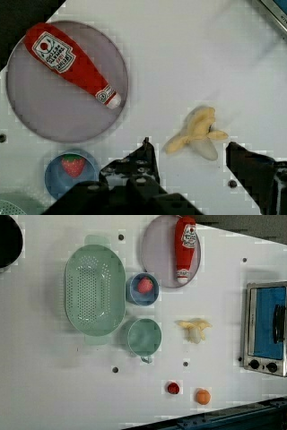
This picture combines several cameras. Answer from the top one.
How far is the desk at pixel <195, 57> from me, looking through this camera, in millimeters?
It's 599 mm away.
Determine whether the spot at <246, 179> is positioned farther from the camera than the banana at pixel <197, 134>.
No
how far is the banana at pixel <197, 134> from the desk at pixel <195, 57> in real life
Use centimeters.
My estimate is 16.5 cm.
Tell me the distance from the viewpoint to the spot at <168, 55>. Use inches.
About 23.5 in from the camera.
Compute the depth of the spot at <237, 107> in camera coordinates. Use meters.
Looks like 0.602 m.
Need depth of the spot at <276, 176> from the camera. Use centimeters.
Close to 12.4 cm.
